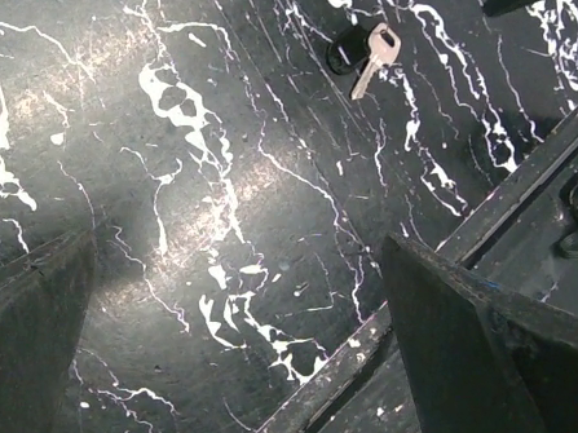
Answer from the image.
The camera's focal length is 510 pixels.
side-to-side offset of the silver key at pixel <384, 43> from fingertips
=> Taken left-right from the claw, the silver key at pixel <384, 43> is located 0.091m to the right.
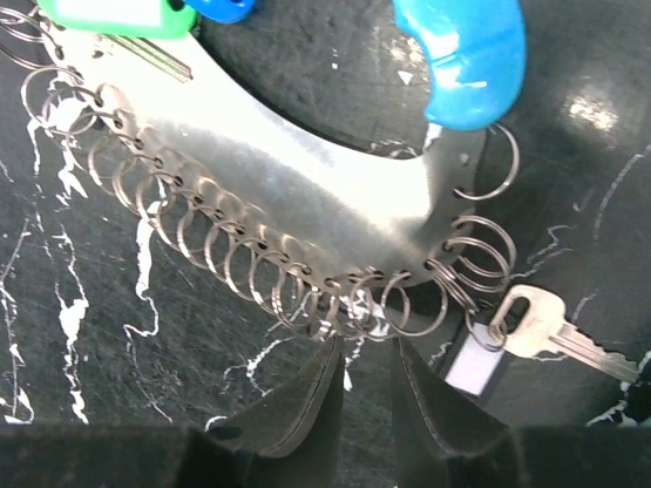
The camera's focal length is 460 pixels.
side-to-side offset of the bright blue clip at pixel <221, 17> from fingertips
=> Taken left-right from the claw, the bright blue clip at pixel <221, 17> is located 0.043m to the left.
